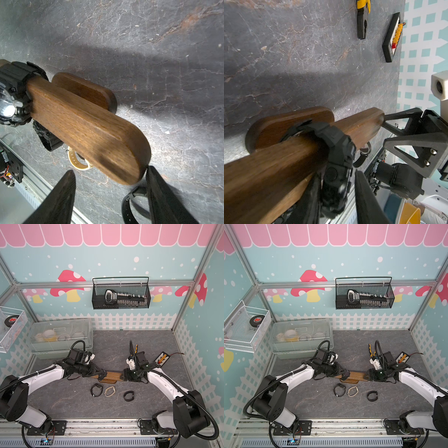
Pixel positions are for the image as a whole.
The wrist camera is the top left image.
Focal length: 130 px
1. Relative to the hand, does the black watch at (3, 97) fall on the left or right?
Hmm, left.
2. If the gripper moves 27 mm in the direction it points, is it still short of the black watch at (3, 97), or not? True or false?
true
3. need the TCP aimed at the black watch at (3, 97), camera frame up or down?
Shift up.
